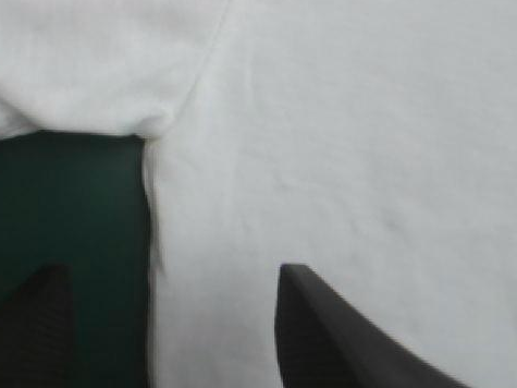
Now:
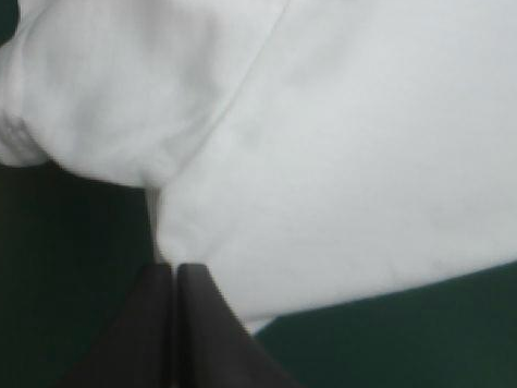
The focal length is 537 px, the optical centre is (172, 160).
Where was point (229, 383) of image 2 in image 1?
on the gripper
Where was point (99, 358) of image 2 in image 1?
on the gripper
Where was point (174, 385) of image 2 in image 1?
on the gripper
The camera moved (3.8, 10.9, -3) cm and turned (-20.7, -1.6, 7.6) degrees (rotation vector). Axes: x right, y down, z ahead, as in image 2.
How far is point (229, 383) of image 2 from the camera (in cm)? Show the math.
Same point in image 1: it moves with the camera, so can't triangulate
Depth ≈ 7.3 cm
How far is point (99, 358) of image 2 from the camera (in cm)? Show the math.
Same point in image 1: it moves with the camera, so can't triangulate
Depth ≈ 7.9 cm
